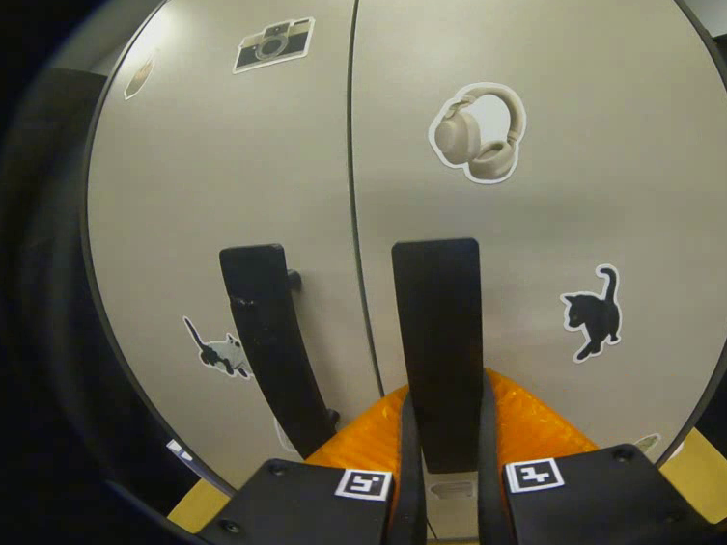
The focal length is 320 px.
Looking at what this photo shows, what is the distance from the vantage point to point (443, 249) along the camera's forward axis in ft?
0.345

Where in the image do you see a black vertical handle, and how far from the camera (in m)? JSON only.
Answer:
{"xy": [436, 322], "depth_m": 0.113}

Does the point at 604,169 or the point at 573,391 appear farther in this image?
the point at 573,391

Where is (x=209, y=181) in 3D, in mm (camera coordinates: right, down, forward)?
(-96, -58, 163)

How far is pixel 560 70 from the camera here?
103 mm

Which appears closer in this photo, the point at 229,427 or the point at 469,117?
the point at 469,117

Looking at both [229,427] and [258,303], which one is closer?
[258,303]

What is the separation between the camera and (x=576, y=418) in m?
0.153

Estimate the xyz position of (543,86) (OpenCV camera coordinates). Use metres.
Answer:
(0.084, -0.108, 0.109)

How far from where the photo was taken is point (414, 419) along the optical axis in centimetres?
11.2

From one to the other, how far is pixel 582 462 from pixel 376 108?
18.0 centimetres

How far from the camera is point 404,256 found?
0.108m

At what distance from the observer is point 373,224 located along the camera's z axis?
0.484ft

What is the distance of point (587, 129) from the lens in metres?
0.109

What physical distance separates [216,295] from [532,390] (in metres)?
0.202

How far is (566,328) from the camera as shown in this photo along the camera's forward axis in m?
0.139

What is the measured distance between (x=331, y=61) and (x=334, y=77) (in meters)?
0.013

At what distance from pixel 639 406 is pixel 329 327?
232mm
